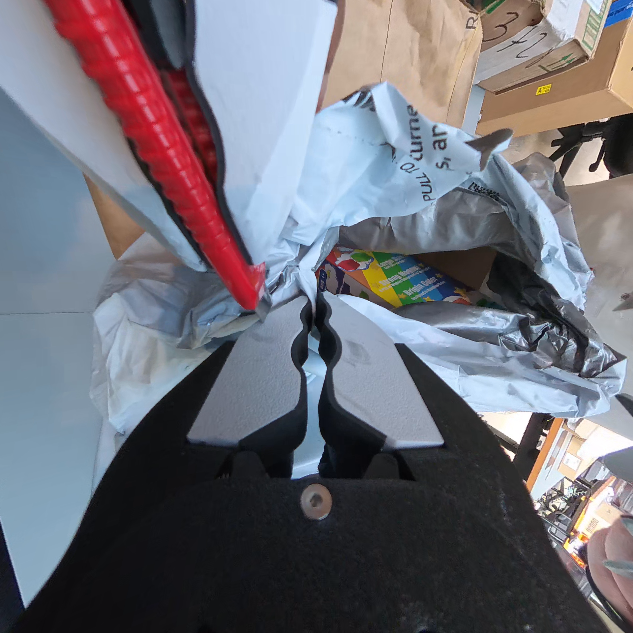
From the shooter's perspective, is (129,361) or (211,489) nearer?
(211,489)

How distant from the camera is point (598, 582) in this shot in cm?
20.3

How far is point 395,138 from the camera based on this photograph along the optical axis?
0.10 m

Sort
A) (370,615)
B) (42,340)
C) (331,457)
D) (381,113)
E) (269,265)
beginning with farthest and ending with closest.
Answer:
(42,340) → (331,457) → (269,265) → (381,113) → (370,615)

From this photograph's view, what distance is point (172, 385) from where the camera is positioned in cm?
14.6

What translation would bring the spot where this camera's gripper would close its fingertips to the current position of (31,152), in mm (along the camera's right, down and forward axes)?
(-266, -144, 104)

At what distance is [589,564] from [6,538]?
2.099 ft

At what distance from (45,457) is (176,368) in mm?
358

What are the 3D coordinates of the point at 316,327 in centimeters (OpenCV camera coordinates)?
(0.0, 0.5, 12.3)

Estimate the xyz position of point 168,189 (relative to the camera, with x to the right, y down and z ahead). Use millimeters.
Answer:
(-32, -27, 56)

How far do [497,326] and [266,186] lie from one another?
0.541ft

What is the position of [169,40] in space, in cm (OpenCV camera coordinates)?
(-2.5, -4.7, 4.5)

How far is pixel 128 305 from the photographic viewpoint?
0.462 feet

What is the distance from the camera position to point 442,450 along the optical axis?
0.06 m

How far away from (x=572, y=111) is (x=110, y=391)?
1800 millimetres

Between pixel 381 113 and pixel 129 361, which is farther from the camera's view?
pixel 129 361

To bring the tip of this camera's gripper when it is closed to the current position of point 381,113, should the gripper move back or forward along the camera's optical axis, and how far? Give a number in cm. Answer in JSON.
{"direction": "back", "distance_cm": 4.4}

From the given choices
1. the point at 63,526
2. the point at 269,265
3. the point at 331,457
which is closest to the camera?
the point at 269,265

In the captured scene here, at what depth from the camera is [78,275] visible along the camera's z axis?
29.2cm

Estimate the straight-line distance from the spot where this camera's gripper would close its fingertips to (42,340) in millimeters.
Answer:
342

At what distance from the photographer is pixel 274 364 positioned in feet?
0.28

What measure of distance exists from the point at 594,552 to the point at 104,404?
378 millimetres

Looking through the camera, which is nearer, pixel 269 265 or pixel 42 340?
pixel 269 265

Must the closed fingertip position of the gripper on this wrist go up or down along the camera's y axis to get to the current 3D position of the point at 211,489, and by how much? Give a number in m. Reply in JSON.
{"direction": "down", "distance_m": 0.042}

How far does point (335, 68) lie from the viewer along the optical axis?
289 millimetres

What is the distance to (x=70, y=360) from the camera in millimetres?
312

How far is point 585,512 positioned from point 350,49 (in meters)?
5.03
